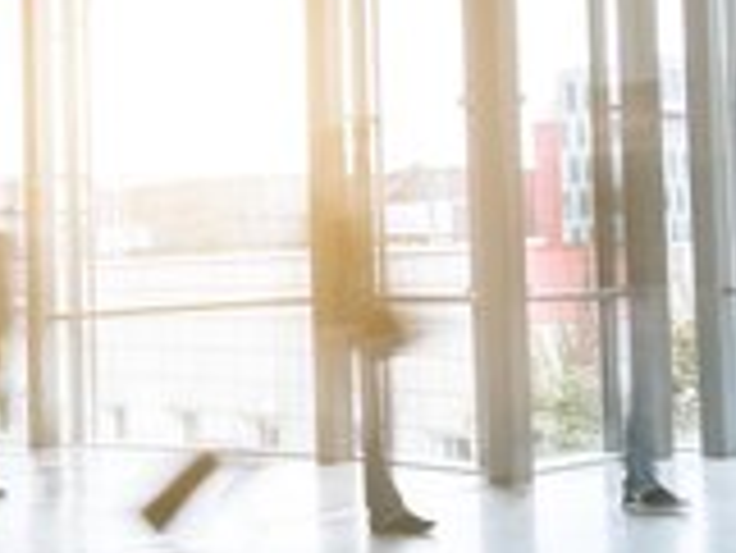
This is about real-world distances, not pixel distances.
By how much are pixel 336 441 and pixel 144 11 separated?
12.1 feet

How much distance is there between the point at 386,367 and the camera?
6.30 meters

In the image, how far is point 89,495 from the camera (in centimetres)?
753

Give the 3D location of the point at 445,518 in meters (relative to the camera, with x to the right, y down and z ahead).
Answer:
(0.32, 1.00, 6.33)

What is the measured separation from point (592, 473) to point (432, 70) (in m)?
2.27

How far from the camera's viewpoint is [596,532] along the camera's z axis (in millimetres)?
5836

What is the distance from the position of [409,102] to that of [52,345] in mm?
4077

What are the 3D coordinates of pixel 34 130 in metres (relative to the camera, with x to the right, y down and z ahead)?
(-2.47, -1.09, 10.93)

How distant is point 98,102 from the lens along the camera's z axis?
35.8 ft

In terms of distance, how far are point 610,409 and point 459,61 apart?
2000 mm

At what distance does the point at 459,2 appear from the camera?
7560 mm

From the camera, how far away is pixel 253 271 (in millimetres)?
9696

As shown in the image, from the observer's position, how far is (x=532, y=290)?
7704 millimetres

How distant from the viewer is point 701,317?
807 cm

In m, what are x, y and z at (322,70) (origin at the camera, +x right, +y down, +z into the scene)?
(-0.26, -1.14, 8.23)

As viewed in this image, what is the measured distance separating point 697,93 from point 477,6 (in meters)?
1.46

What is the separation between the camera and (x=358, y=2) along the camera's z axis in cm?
828
